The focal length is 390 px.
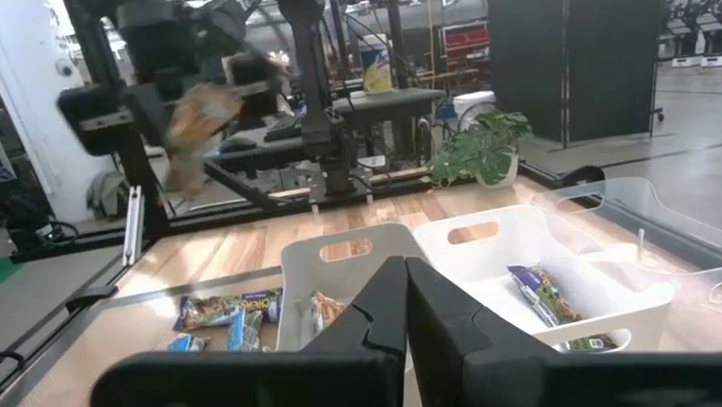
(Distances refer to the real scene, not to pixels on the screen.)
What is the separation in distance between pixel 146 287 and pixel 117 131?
287 millimetres

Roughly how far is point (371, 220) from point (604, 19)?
3.430 meters

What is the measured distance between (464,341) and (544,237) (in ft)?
1.252

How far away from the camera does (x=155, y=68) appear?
36.1 cm

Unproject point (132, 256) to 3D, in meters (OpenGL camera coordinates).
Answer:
(-0.395, -0.092, -0.673)

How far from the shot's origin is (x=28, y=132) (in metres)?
2.922

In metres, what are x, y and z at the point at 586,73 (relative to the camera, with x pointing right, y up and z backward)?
(1.909, 1.098, -3.235)

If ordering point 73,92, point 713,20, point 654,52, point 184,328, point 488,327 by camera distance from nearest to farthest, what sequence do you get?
1. point 488,327
2. point 73,92
3. point 184,328
4. point 654,52
5. point 713,20

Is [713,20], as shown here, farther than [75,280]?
Yes

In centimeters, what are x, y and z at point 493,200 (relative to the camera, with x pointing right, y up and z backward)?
(22.6, 0.5, -66.2)

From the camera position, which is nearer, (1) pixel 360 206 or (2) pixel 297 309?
(2) pixel 297 309

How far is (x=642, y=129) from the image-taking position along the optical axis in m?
3.262

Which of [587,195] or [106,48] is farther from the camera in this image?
[106,48]

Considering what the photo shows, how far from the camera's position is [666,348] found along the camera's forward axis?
305 millimetres

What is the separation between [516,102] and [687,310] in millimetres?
3463

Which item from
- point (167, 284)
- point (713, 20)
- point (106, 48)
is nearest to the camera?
point (167, 284)

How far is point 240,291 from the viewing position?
510mm

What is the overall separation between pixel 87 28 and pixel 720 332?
908mm

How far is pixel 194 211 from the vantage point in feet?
2.720

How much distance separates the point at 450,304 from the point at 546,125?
3.837m

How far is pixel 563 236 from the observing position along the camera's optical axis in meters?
0.404

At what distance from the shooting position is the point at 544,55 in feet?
10.716

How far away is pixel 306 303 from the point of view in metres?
0.414
